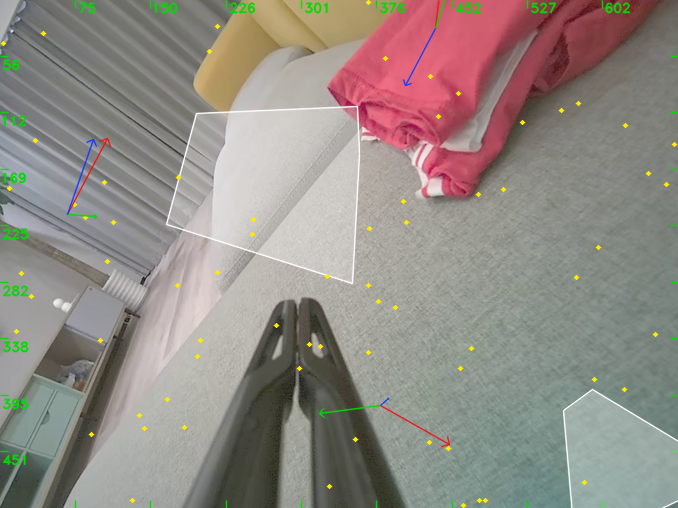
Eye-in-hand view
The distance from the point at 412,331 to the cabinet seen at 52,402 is 2533 millimetres.
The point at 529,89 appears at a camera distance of 195 millimetres.
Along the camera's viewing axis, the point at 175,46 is 3067 millimetres out.
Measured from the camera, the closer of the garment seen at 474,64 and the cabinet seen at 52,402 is the garment.
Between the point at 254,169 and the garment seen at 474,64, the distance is 597 millimetres.
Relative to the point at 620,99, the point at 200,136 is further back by 3243 millimetres.
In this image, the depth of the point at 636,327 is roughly 125 millimetres.
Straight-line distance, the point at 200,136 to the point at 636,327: 3747 millimetres.
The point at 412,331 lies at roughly 182 millimetres from the camera.
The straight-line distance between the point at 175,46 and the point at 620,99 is 3656 millimetres.
